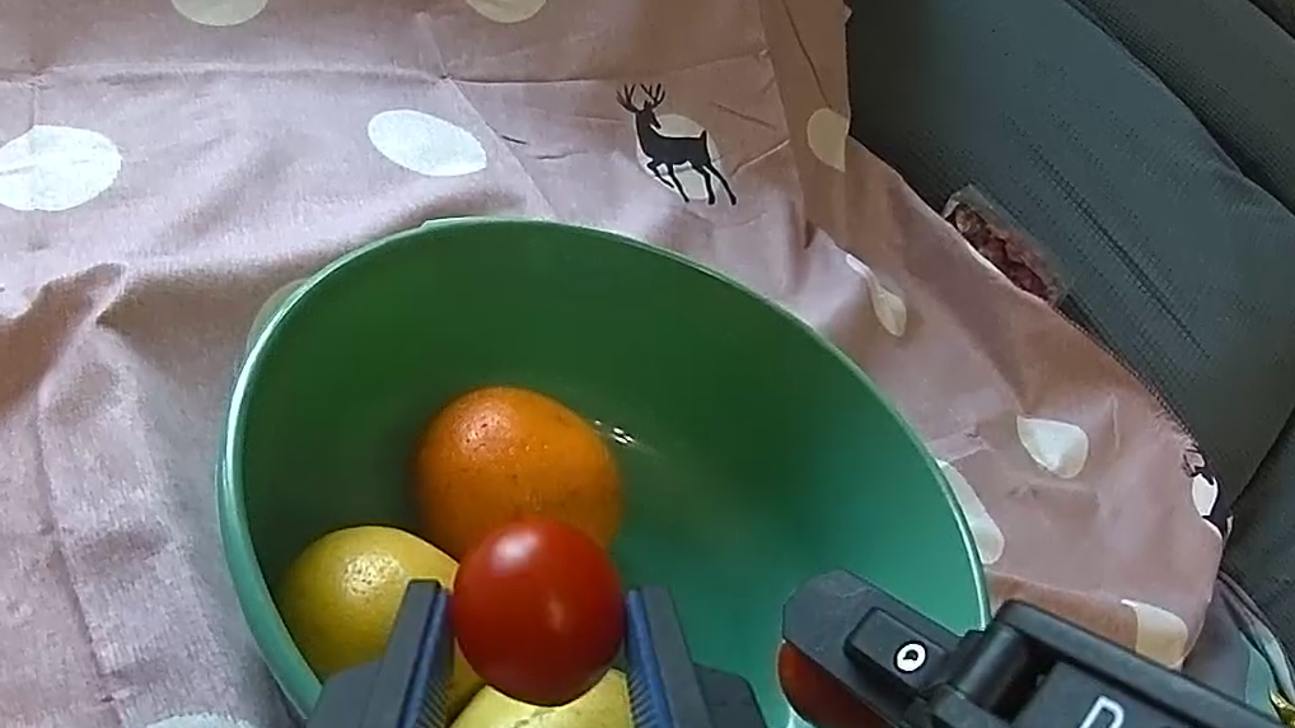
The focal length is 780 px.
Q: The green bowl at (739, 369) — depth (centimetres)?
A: Looks like 25.9 cm.
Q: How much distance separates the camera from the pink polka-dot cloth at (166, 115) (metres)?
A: The pink polka-dot cloth at (166, 115) sits about 0.336 m away.
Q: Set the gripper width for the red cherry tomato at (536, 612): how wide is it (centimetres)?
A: 2.7 cm or so.
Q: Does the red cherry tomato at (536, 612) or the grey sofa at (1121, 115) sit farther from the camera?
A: The grey sofa is more distant.
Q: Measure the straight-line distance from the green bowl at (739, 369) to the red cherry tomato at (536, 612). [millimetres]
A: Looks like 169 mm.
